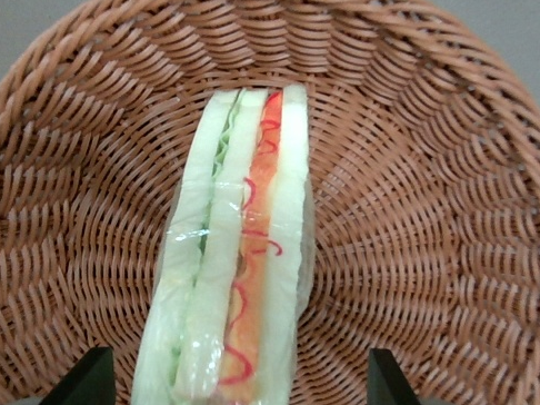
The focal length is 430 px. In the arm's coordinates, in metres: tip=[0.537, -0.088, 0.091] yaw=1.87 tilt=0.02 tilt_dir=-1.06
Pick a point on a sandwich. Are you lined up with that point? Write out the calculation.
Sandwich: at (235, 267)
Where the gripper would land: (244, 355)
Error right in the image ≈ 0.000 m
Error up in the image ≈ 0.040 m
Image right, in the arm's axes = (cos(yaw), sin(yaw)) = (cos(1.87), sin(1.87)) = (-0.295, 0.956)
Image up, in the arm's axes = (-sin(yaw), cos(yaw)) = (-0.956, -0.295)
Move = error right · image right + error up · image up = 0.000 · (-0.295, 0.956) + 0.040 · (-0.956, -0.295) = (-0.038, -0.012) m
Goal = tip + move = (0.537, -0.088) + (-0.038, -0.012) = (0.499, -0.100) m
Distance to move = √((-0.038)² + (-0.012)²) = 0.040 m
Lined up (within 0.02 m)? 0.040 ≥ 0.02, so no
